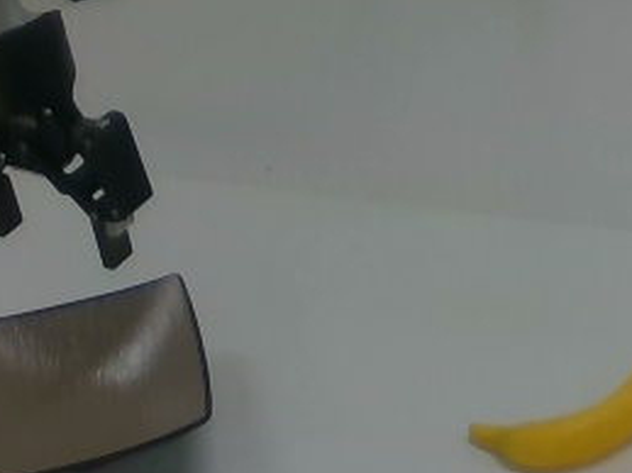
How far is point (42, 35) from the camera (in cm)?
82.2
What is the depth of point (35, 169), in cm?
88.2
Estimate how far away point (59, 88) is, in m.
0.843
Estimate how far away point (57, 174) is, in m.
0.862
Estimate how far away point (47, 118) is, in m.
0.847
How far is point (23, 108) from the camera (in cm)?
83.3
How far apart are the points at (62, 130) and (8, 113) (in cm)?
3.3
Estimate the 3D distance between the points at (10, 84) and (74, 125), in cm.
4.5
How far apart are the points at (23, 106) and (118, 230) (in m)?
0.099
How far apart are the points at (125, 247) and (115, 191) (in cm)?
5.8
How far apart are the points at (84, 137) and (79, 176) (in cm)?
4.0
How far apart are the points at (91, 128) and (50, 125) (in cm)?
2.9
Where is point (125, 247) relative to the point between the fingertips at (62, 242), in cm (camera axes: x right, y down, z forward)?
4.5, 0.4, -3.3
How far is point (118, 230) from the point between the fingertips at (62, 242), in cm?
6.2
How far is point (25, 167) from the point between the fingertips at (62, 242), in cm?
6.6
